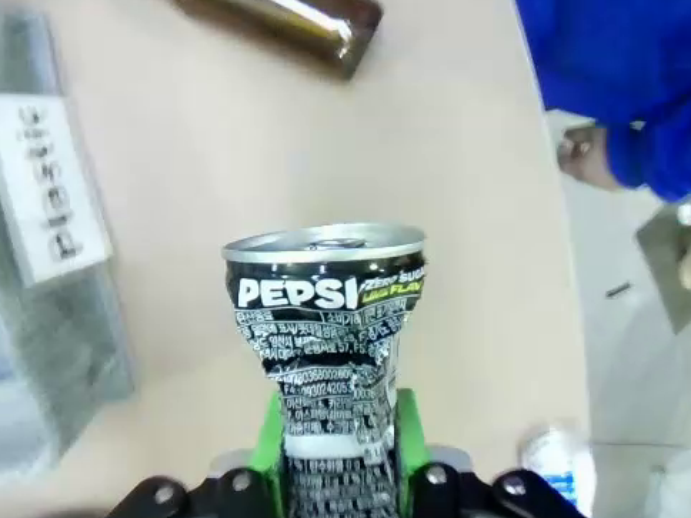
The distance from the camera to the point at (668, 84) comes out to thirty-three centimetres.
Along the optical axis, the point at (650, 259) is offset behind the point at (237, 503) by one hundred nineteen centimetres.
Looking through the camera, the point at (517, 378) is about thirty-four centimetres away.
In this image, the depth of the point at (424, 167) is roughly thirty-two centimetres.
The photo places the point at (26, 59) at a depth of twenty-seven centimetres.
